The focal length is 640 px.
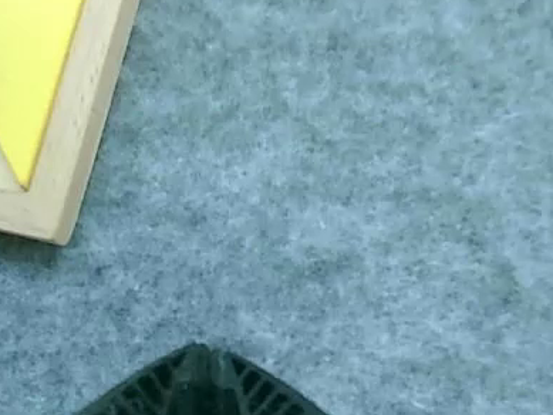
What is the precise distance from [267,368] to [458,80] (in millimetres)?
76

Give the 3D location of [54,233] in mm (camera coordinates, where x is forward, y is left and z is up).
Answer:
(139, 49, -6)

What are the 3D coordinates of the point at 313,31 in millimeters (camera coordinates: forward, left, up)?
(152, -9, 41)

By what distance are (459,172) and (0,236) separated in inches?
4.19

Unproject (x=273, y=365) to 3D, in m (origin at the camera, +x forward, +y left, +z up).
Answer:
(0.137, 0.001, -0.034)

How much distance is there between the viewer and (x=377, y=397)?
13.3 centimetres

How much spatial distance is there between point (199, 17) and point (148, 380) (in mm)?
88

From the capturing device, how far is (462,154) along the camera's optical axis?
14.2 cm

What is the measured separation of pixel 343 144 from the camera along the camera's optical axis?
0.146 meters

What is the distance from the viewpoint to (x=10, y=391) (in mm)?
142

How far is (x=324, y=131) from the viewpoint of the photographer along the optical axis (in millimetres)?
147

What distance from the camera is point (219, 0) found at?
0.156 meters

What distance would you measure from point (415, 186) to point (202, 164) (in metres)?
0.048

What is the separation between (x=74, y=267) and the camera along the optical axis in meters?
0.146

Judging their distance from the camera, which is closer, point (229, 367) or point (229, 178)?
point (229, 367)

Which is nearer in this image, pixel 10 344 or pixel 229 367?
pixel 229 367

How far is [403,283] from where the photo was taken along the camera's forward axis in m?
0.138

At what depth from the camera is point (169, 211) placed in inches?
5.78

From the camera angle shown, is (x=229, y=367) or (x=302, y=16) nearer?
(x=229, y=367)

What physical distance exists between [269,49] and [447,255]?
2.45 inches

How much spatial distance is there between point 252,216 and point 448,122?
48 millimetres
